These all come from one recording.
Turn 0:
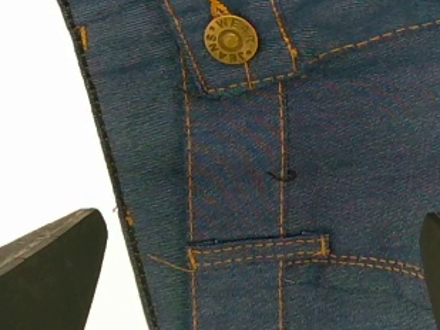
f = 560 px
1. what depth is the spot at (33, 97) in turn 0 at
22.7 cm
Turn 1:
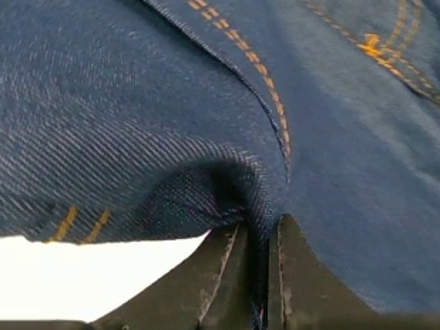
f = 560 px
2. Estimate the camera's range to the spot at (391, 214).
27.9 cm
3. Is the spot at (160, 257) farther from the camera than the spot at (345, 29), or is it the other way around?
The spot at (160, 257)
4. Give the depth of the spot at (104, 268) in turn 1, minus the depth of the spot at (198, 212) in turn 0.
4.9 cm
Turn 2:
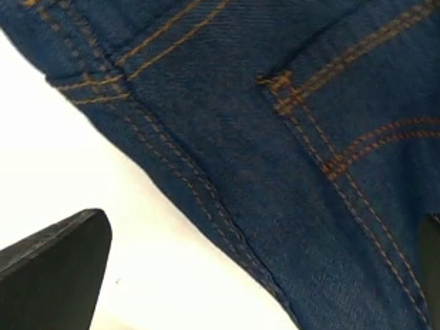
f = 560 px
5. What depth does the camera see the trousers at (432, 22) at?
18.9 cm
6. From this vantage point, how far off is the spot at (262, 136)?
21.4 cm
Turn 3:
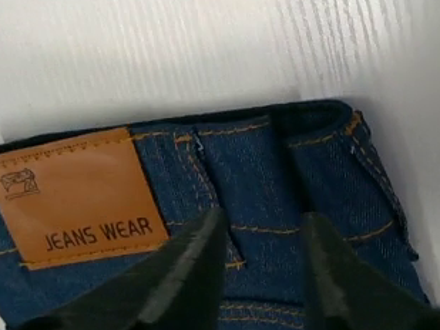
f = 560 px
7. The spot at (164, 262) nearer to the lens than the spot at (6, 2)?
Yep
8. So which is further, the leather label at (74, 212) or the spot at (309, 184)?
The leather label at (74, 212)
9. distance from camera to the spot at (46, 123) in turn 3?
26.0 cm
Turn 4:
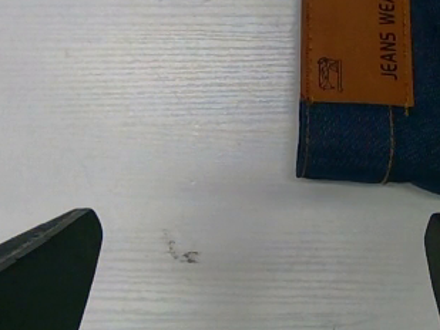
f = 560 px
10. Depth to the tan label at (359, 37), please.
25.7 cm
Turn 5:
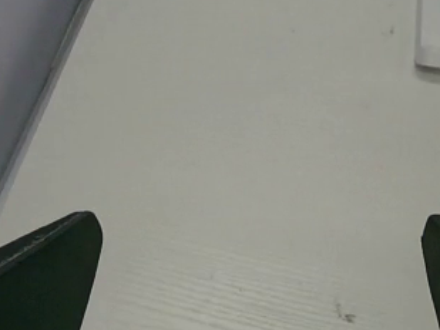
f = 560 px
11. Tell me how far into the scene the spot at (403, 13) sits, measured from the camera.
52.5 cm
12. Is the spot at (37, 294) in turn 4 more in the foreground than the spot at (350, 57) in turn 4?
Yep
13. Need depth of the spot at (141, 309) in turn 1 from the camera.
8.3 cm
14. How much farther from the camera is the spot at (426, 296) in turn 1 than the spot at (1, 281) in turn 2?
19.6 cm
